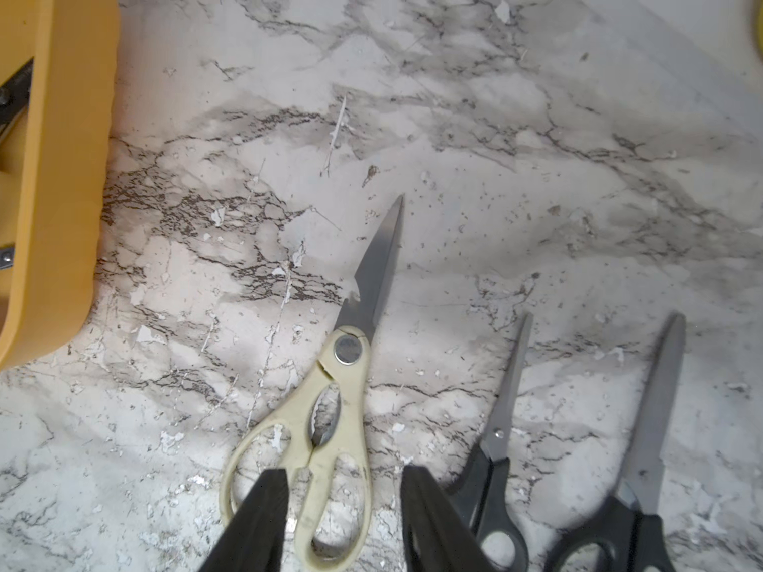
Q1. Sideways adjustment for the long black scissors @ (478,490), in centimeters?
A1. 7.4 cm right

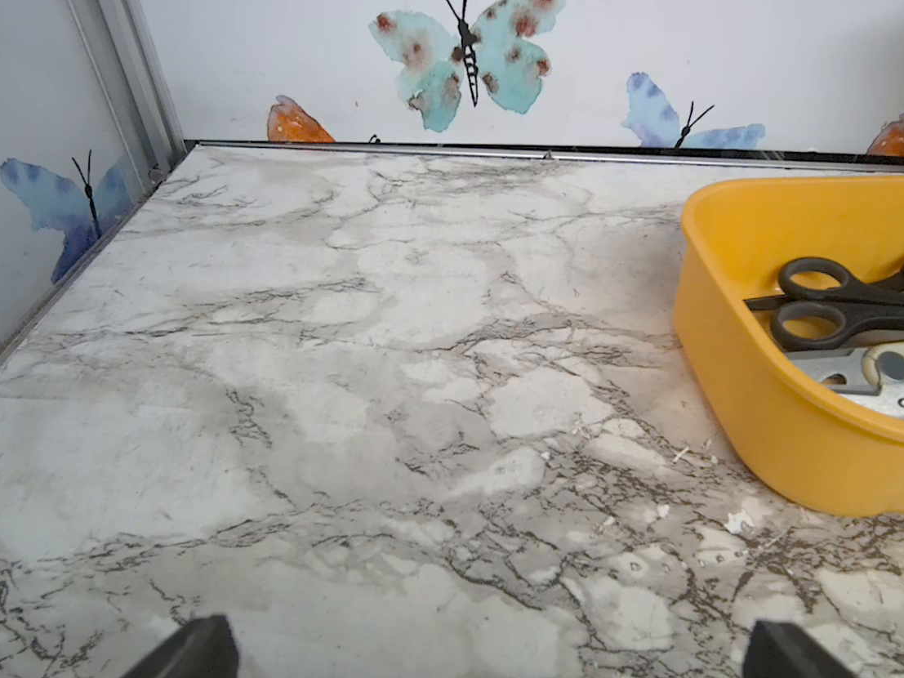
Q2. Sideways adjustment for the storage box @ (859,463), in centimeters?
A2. 13.2 cm right

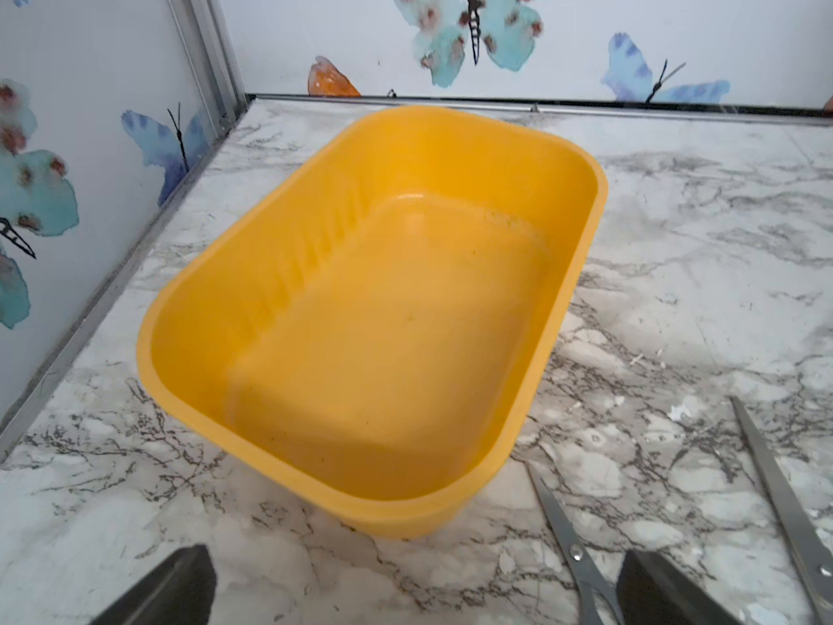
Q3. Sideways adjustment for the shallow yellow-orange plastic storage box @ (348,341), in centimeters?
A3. 3.8 cm left

